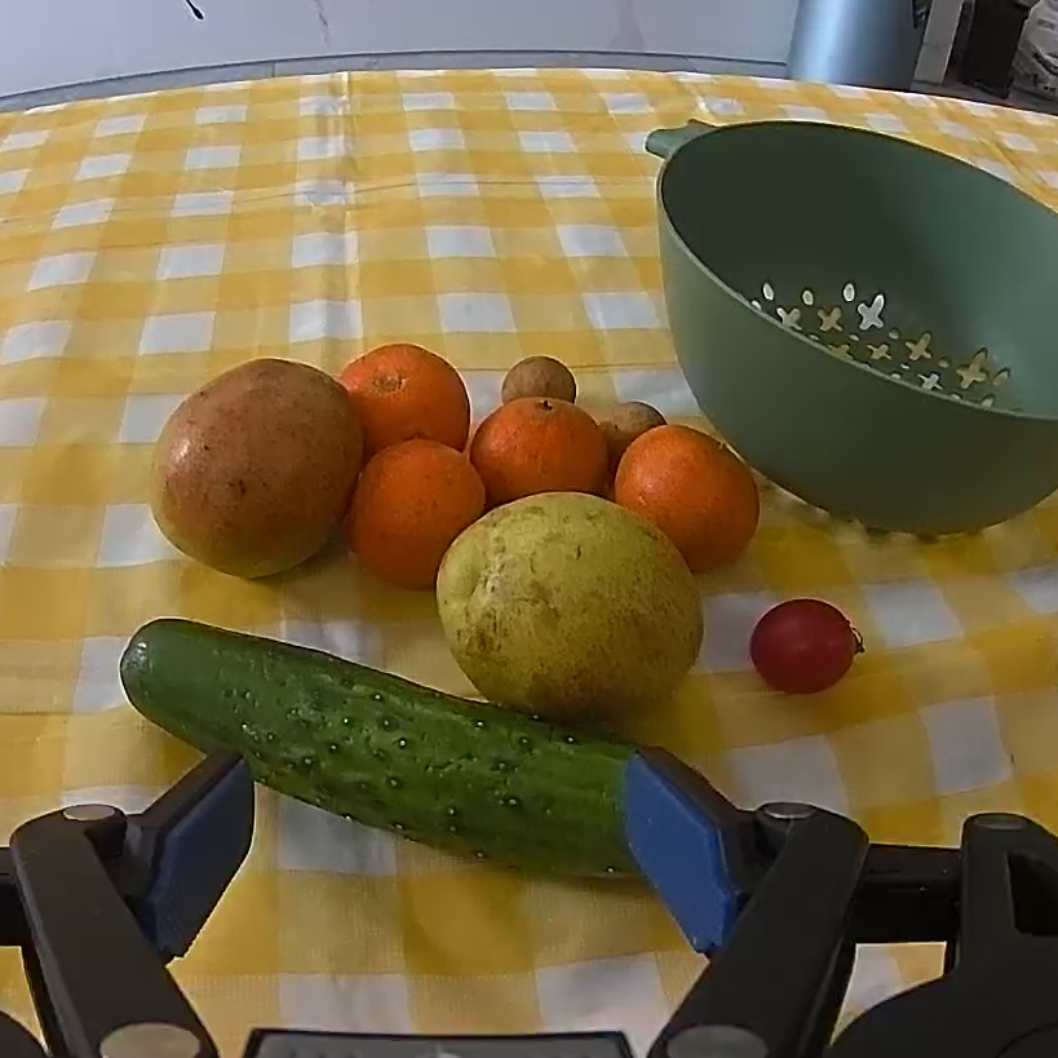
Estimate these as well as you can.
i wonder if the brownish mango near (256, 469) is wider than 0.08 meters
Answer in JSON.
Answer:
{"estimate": false}
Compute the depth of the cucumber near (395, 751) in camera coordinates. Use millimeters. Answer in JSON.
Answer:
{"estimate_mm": 221}
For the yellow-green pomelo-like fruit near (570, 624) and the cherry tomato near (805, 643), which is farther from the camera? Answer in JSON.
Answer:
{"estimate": "cherry tomato"}
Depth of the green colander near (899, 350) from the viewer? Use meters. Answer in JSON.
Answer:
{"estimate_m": 0.386}
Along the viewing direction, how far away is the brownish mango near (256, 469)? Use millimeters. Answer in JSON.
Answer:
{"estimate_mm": 260}
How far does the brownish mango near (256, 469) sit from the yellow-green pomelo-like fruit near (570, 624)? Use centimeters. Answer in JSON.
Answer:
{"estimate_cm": 9.7}
